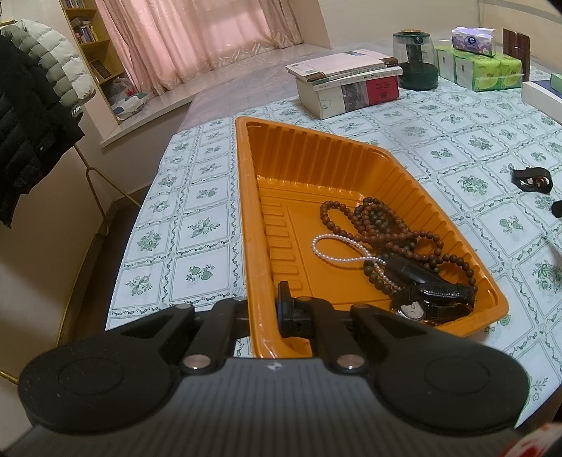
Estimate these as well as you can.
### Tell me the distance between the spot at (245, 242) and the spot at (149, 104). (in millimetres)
1893 mm

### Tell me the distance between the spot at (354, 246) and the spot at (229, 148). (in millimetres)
390 mm

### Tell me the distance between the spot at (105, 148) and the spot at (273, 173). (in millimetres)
1492 mm

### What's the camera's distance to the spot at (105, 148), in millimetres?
1308 mm

